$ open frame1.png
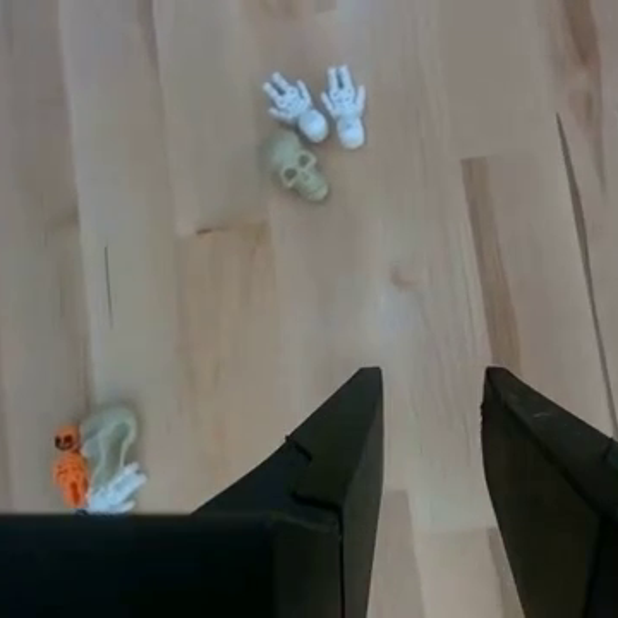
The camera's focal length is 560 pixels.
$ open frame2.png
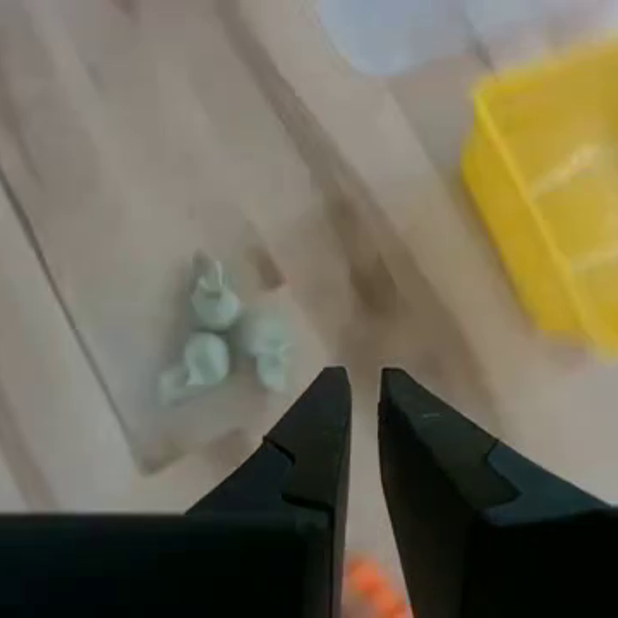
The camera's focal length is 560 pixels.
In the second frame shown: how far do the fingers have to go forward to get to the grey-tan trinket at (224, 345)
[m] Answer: 0.105 metres
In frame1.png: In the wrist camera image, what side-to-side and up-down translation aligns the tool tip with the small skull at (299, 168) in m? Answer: left by 0.049 metres, up by 0.027 metres
